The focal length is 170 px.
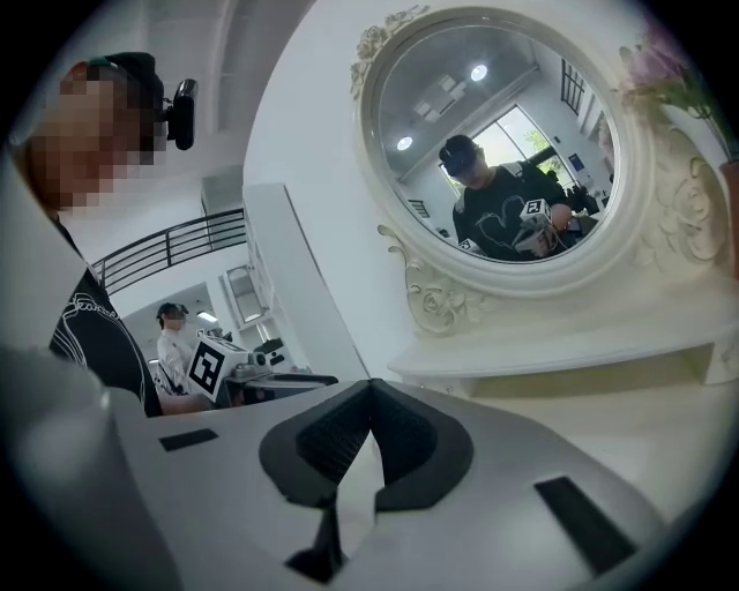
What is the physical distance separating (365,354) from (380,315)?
311mm

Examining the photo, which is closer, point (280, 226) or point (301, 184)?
point (301, 184)

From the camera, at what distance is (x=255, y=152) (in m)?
1.23

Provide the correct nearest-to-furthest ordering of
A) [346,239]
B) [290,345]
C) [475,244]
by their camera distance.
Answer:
[475,244] < [346,239] < [290,345]

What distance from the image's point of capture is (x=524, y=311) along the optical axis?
246 millimetres

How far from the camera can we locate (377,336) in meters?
0.68

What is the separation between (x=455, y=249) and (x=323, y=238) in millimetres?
581

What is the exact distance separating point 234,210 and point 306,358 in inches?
140.04

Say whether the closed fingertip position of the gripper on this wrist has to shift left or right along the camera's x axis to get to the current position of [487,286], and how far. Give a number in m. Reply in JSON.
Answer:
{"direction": "right", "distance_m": 0.213}

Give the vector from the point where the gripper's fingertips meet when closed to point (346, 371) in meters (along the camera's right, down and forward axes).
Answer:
(-0.114, 0.336, 0.729)

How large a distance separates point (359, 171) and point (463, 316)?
0.45m

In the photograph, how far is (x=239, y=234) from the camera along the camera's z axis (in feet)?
8.75

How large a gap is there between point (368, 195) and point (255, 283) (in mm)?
1551

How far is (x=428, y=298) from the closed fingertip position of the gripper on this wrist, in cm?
30.6

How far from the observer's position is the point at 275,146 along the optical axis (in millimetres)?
839

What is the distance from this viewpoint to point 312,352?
2.533 ft

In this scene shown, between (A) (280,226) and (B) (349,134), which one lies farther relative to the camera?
(A) (280,226)

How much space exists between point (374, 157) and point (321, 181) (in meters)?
0.32

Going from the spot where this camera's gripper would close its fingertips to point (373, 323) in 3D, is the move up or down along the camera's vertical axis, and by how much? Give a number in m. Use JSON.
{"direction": "down", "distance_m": 0.061}

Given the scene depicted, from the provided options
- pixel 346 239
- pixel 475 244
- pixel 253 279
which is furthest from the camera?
pixel 253 279

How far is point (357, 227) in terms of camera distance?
1.731 ft

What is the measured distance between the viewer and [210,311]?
111.06 inches

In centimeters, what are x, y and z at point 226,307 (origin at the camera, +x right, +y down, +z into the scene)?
(-214.1, 20.1, 216.6)

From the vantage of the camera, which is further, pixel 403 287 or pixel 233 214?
pixel 233 214

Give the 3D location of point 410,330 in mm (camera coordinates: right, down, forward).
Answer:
(117, 109, 505)

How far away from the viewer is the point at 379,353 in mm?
715

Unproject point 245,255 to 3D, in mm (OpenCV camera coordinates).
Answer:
(-2058, -632, 2475)
